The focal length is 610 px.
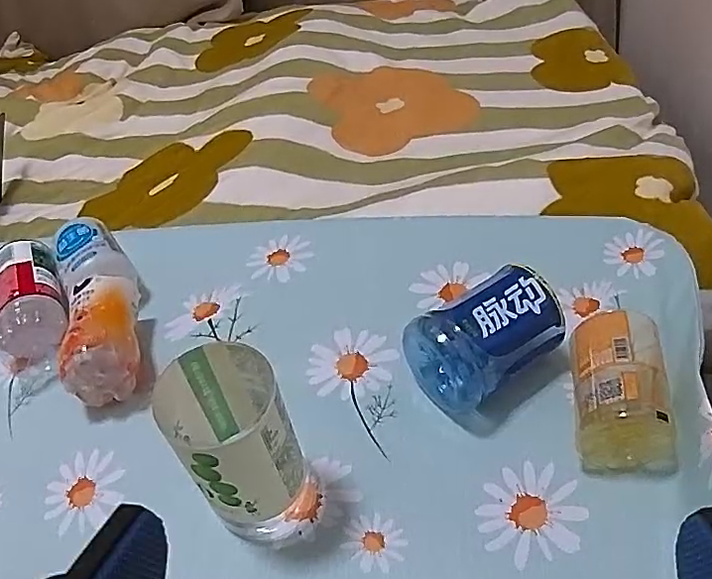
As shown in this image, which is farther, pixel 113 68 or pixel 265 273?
pixel 113 68

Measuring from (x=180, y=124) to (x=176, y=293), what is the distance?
712 mm

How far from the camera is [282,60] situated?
1.119 meters

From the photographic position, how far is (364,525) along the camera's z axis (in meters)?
0.331

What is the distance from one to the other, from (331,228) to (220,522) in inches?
10.61

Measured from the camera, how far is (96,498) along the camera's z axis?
14.29 inches

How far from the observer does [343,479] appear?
0.355 m

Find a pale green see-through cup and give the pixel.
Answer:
[232, 449]

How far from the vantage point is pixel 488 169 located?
2.391 feet

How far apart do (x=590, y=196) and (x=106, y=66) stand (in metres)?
1.197

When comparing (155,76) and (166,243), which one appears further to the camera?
(155,76)

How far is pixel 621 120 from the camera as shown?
0.858 metres

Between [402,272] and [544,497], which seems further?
[402,272]

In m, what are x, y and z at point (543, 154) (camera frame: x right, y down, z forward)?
(0.247, -0.184, 0.775)

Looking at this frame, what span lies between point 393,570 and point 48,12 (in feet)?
6.149

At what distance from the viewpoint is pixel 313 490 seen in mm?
346

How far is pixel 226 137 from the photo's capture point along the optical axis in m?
0.973

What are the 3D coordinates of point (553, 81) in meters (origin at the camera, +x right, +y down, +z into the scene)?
(0.346, -0.380, 1.014)
